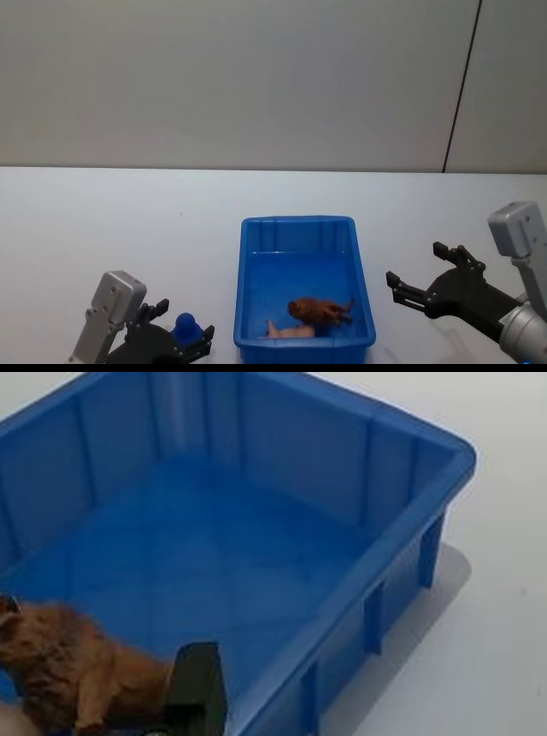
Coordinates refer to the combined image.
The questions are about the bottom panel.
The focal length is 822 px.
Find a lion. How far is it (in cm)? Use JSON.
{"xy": [73, 666], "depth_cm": 27.5}
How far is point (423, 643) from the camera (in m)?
0.363
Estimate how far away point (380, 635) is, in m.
0.342
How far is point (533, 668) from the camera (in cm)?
35.7
